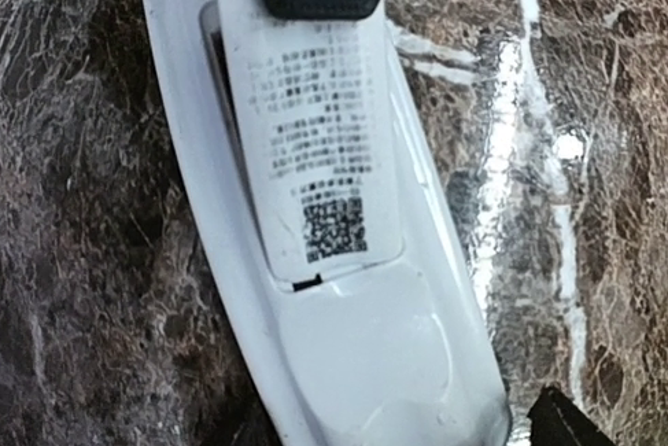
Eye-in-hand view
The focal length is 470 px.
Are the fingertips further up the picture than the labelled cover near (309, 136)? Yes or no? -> no
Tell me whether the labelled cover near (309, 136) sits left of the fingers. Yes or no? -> yes
